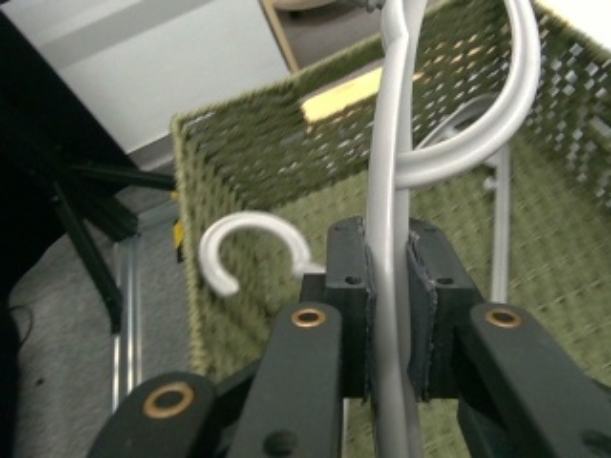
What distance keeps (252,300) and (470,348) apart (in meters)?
0.238

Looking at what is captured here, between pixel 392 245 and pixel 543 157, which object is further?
pixel 543 157

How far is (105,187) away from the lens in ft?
4.110

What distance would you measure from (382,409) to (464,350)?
0.023 meters

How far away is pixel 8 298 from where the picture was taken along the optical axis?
127.5 cm

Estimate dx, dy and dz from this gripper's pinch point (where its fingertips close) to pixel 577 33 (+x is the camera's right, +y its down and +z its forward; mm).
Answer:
(135, -118, 111)

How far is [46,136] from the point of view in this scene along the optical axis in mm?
1086

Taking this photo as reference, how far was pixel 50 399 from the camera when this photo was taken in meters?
1.096

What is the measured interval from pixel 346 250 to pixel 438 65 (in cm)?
28.0

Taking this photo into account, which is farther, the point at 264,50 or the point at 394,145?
the point at 264,50

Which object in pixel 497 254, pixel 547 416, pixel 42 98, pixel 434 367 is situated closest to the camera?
pixel 547 416

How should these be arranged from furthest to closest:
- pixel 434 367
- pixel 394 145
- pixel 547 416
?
1. pixel 394 145
2. pixel 434 367
3. pixel 547 416

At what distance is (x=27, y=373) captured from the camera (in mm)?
1170

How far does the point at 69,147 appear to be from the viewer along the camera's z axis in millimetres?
1137

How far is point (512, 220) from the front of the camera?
29.2cm

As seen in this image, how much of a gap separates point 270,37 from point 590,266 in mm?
1275

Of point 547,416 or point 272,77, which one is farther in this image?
point 272,77

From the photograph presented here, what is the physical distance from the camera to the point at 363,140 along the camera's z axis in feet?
1.142

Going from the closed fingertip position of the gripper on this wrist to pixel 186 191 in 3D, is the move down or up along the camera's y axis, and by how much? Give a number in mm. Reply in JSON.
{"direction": "up", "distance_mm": 29}

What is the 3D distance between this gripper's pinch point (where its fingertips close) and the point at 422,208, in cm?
22.7

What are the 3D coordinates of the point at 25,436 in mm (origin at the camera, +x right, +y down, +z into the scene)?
(-679, 506, 1061)

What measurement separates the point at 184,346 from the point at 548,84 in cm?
100.0

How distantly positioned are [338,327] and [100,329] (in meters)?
1.267

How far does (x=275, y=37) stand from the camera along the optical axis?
1.328m

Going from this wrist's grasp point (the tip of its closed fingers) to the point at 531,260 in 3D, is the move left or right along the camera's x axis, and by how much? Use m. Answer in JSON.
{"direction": "right", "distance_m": 0.135}

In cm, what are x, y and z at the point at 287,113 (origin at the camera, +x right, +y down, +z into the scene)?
(-1.3, -8.8, 31.8)

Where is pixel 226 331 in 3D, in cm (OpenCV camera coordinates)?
(-4.2, 5.4, 22.4)
